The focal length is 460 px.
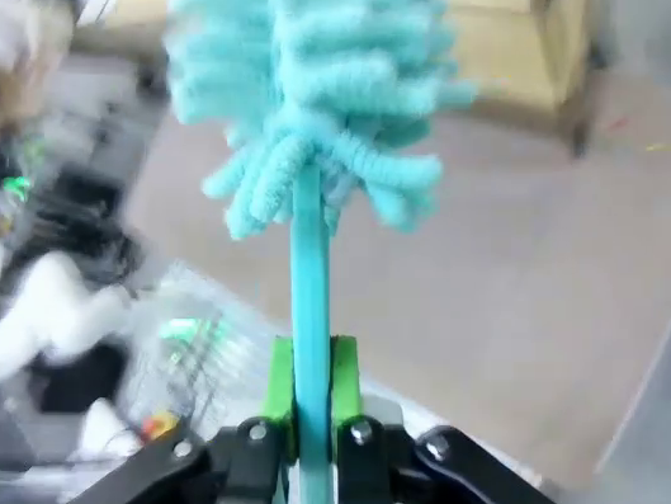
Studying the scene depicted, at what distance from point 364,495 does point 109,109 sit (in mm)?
3634

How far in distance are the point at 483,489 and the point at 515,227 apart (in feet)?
2.000

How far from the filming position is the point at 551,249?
0.602 metres

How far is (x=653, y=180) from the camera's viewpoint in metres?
0.531

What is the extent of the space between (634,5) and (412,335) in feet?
2.277

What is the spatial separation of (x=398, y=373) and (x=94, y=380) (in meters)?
2.193

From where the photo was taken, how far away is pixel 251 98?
10.5 cm

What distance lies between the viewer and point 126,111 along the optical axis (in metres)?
2.940

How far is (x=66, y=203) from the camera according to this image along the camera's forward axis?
2201 mm

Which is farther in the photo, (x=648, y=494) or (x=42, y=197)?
(x=42, y=197)

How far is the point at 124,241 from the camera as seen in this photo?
2546 millimetres

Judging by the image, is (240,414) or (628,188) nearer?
(628,188)

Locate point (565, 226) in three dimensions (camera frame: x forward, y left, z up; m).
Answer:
(0.595, -0.326, 0.035)

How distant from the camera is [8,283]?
207.5 centimetres

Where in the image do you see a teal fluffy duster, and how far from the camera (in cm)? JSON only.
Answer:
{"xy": [308, 72], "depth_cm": 9.2}

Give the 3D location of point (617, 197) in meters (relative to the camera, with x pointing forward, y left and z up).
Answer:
(0.560, -0.397, 0.075)

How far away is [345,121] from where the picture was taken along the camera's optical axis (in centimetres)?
10.1
